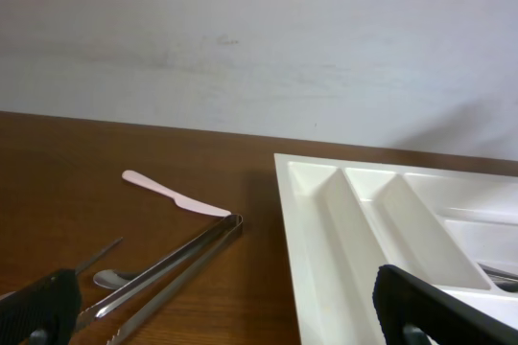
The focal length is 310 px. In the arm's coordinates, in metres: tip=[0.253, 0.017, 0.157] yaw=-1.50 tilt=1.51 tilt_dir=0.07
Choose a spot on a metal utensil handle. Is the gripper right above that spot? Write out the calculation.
Metal utensil handle: at (129, 327)
Going straight down, the gripper lands: below the picture
Error right in the picture ≈ -0.067 m
Error up in the picture ≈ 0.088 m
Picture right, in the arm's axes = (cos(yaw), sin(yaw)) = (cos(-1.50), sin(-1.50)) = (0.071, -0.997)
Picture up, in the arm's axes = (-sin(yaw), cos(yaw)) = (0.997, 0.071)
Move = error right · picture right + error up · picture up = -0.067 · (0.071, -0.997) + 0.088 · (0.997, 0.071) = (0.083, 0.073) m
New position = tip + move = (0.253, 0.017) + (0.083, 0.073) = (0.336, 0.090) m
Distance to move = √(0.083² + 0.073²) = 0.111 m
Lined up (within 0.02 m)? 0.111 ≥ 0.02, so no
